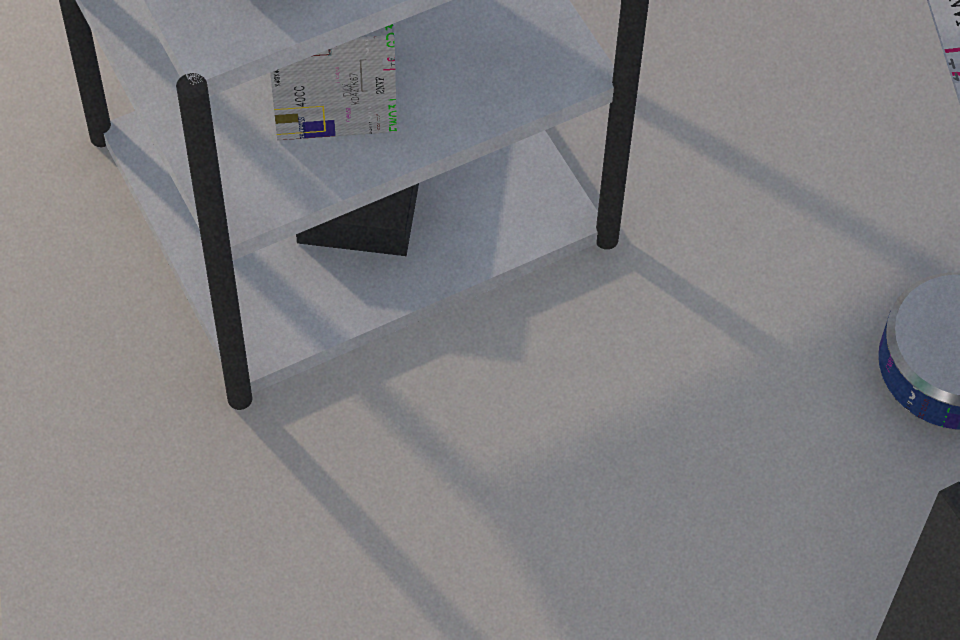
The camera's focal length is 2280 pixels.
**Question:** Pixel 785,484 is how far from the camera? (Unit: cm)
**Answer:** Maybe 123 centimetres.

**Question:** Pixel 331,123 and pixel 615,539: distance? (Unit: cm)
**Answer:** Estimated: 27 centimetres.

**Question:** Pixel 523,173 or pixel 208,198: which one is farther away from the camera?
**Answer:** Pixel 523,173 lies farther out.

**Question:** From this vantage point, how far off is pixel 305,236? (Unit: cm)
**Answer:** I'd say 128 centimetres.

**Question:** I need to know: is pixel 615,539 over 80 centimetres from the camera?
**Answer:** Yep

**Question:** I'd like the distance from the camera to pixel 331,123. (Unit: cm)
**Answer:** 115 centimetres from the camera.

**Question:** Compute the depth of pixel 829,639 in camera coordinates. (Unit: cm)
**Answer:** Its depth is about 118 centimetres.

